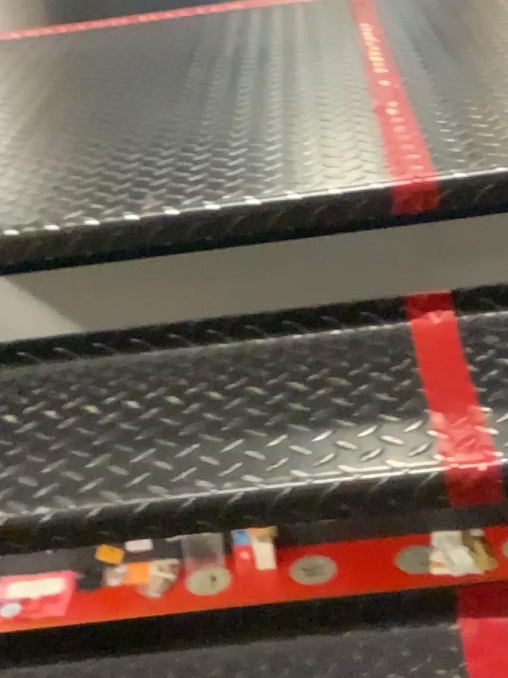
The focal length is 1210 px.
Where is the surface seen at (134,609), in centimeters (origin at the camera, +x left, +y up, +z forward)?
(11, -26, 119)

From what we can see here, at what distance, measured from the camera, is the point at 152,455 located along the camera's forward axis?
1184mm

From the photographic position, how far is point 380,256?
2294 millimetres

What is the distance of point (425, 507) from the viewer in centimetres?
112

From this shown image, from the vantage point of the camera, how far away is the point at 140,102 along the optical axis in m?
1.76

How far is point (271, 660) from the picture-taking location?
1149 mm

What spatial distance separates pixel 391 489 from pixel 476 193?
0.35 meters

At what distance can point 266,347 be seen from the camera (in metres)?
1.35

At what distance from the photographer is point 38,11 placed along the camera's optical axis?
2588 mm

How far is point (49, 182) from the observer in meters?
1.46

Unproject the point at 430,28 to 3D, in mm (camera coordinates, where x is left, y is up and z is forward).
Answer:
(-289, 504, 1936)

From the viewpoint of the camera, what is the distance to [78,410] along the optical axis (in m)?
1.28

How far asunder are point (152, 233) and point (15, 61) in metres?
0.95

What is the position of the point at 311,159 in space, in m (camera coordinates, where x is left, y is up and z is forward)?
(-0.07, 0.21, 1.42)
